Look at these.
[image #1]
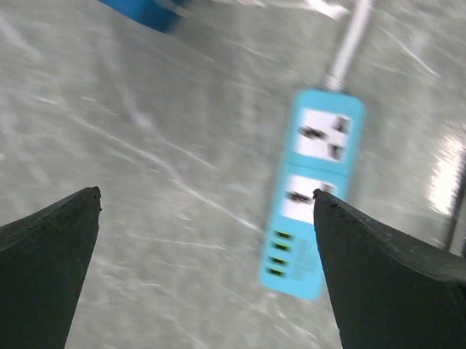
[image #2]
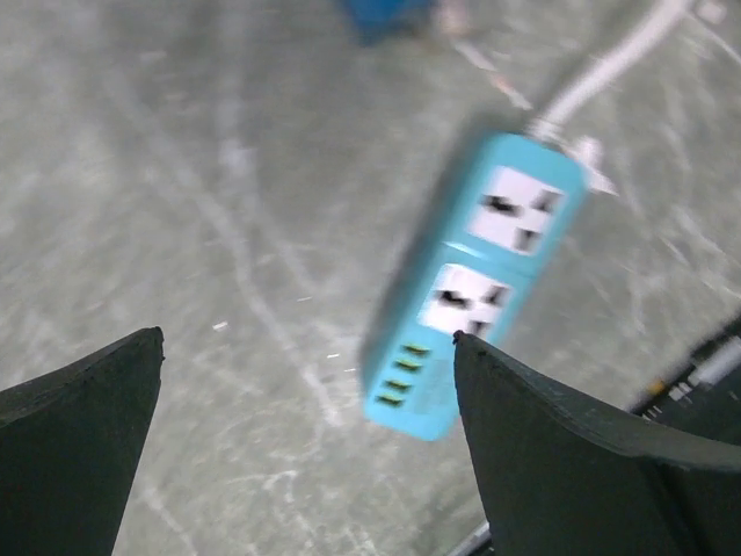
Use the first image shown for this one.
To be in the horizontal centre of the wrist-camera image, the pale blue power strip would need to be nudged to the left.
